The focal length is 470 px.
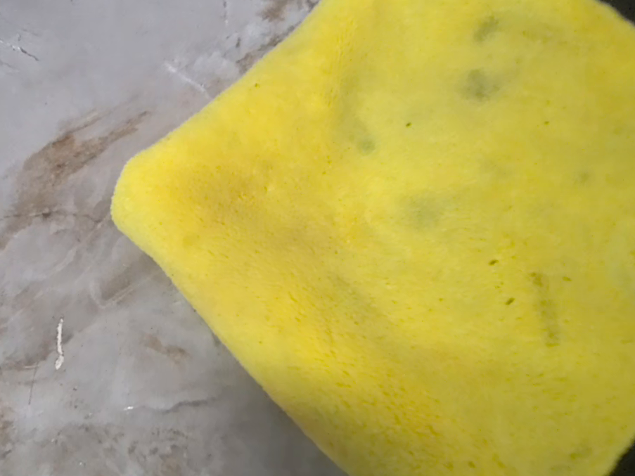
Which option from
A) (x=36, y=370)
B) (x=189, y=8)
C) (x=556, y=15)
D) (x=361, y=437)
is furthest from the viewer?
(x=189, y=8)

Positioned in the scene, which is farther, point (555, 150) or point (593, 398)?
point (555, 150)

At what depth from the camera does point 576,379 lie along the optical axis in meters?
0.139

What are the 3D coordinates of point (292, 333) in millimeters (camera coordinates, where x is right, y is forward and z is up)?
(-7, 132, -24)

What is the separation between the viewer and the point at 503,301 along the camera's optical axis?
14.8cm

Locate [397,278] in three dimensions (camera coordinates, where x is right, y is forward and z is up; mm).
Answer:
(21, 149, -11)

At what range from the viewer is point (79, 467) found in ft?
0.440

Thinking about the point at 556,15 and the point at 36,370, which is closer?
the point at 36,370

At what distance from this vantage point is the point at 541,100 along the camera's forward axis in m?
0.171

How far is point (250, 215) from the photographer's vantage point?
0.144 metres

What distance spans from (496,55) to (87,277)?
0.147 meters

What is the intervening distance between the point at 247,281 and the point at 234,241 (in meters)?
0.012

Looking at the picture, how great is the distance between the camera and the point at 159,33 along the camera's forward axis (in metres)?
0.207

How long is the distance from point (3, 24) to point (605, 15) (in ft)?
0.755

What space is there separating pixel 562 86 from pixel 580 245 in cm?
4.5

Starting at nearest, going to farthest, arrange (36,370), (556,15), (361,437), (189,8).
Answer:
(361,437) → (36,370) → (556,15) → (189,8)

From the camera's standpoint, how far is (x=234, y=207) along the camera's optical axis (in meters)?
0.143

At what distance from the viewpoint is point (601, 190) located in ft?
0.534

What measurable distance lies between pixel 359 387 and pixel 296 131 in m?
0.075

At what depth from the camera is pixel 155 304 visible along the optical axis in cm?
15.9

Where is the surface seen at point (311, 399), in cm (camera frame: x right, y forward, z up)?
(-0.2, 12.8, -4.0)

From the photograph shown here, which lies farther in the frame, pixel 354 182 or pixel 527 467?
pixel 354 182

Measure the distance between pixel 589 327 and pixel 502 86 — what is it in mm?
70
